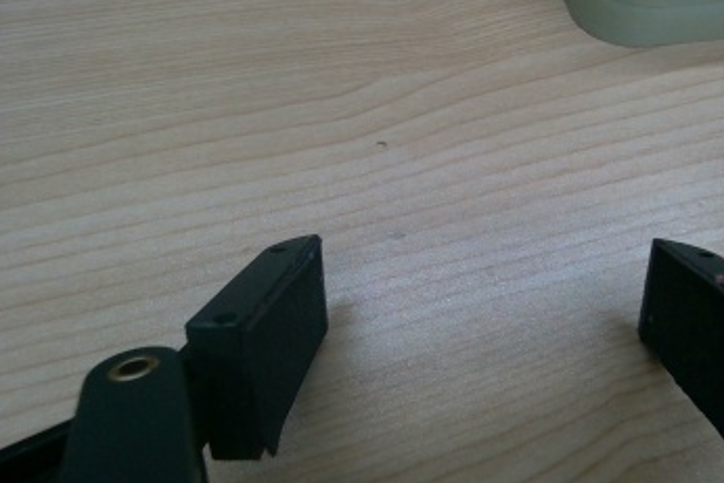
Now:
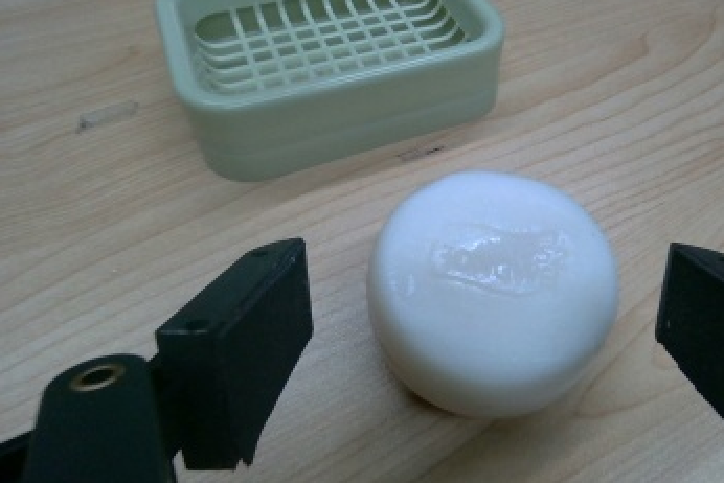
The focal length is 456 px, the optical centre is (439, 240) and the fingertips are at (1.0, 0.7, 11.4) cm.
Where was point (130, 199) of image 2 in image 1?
[504, 43]
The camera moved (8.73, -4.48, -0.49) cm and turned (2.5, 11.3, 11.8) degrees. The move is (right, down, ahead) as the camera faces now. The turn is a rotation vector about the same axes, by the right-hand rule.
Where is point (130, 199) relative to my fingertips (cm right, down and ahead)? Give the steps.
In image 1: (504, 43)
Lens distortion: small
Without the rotation = (504, 43) rotated by (-2.5, -11.3, -11.8) degrees = (375, 66)
Shift in x = 375 - 130 = 245 px
Pixels from centre = 375 - 439 = -64 px
Depth = (focal length * move right - pixels from centre * move ahead) / shift = (456 * 8.73 - (-64) * (-0.49)) / 245 = (3980.88 - 31.36) / 245 = 3949.52 / 245 = 16.1 cm
Right of the camera = (x - centre x) * depth / focal length = (130 - 439) * 16.1 / 456 = -10.9 cm
Down from the camera = (y - centre y) * depth / focal length = (199 - 240) * 16.1 / 456 = -1.4 cm
From the fingertips = (right, down, depth) - fingertips = (-10.9, -1.4, 16.1) - (1.0, 0.7, 11.4) = (-11.9, -2.1, 4.7) cm
Would closing now pinch that exact spot? no
